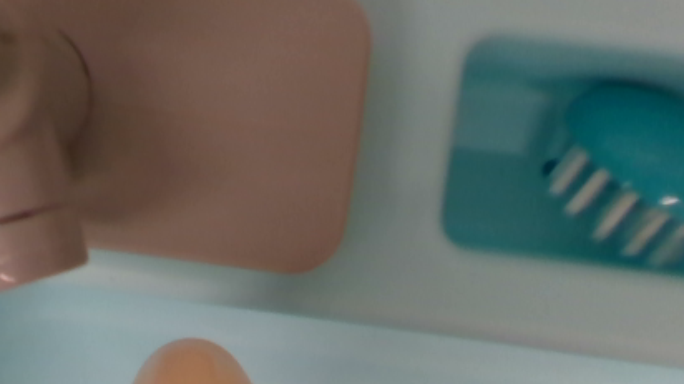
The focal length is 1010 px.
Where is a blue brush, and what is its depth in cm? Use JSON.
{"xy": [643, 163], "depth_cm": 19.8}
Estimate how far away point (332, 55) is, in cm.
17.4
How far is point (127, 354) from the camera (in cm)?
25.4
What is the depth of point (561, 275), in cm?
19.0
